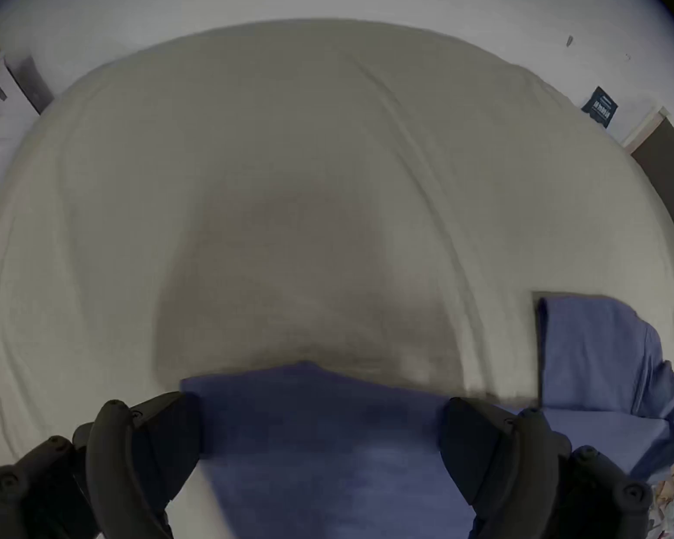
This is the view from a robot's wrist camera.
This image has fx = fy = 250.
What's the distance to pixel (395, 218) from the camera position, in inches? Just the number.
5
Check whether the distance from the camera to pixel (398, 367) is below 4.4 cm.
no
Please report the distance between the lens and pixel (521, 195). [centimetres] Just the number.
16
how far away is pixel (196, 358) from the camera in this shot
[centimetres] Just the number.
10
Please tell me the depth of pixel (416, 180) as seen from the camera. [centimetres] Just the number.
15
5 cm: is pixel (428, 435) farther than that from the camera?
yes
